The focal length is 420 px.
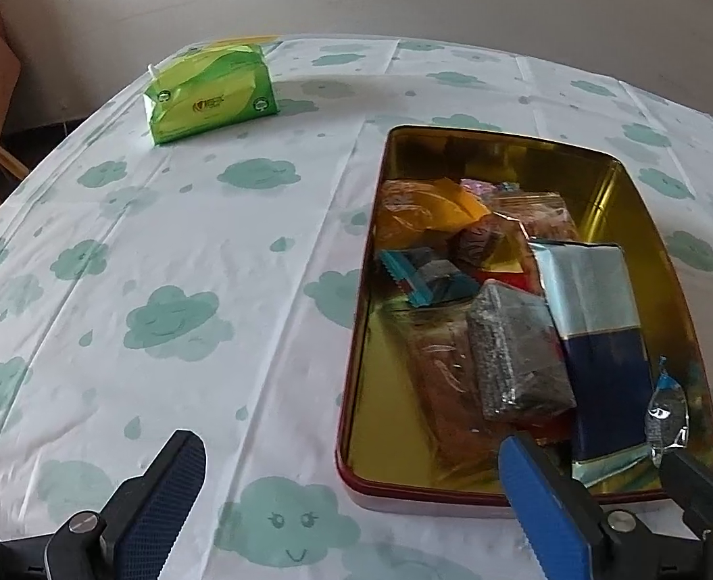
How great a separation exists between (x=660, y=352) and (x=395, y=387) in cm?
15.7

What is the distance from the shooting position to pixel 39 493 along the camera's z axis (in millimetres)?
171

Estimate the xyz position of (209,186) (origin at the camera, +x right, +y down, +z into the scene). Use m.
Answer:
(-0.122, -0.088, 0.327)

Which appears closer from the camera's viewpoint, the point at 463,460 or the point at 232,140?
the point at 463,460

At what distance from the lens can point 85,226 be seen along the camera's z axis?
313 millimetres

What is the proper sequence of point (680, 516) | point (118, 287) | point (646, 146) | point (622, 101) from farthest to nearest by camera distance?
point (622, 101) → point (646, 146) → point (118, 287) → point (680, 516)

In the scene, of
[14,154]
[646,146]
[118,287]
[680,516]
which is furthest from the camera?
[14,154]

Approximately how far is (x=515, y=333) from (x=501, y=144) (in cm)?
16.2

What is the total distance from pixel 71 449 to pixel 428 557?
0.20 metres

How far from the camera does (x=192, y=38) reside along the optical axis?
3.996ft

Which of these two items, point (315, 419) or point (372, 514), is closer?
point (372, 514)

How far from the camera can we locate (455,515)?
167mm

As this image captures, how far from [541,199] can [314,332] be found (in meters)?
0.16

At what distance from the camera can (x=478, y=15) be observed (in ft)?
3.17

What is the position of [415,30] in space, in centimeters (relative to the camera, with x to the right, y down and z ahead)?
(17.5, -77.3, 105.5)

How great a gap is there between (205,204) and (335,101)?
0.19 metres

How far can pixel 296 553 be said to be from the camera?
0.16m

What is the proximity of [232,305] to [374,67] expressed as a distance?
371 millimetres

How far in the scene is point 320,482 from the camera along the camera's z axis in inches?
7.13

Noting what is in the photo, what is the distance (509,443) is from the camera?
0.10 metres

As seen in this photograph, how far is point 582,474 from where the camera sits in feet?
0.52

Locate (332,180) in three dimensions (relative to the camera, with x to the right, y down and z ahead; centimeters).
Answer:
(-1.9, -8.6, 32.0)

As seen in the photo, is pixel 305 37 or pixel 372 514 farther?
pixel 305 37
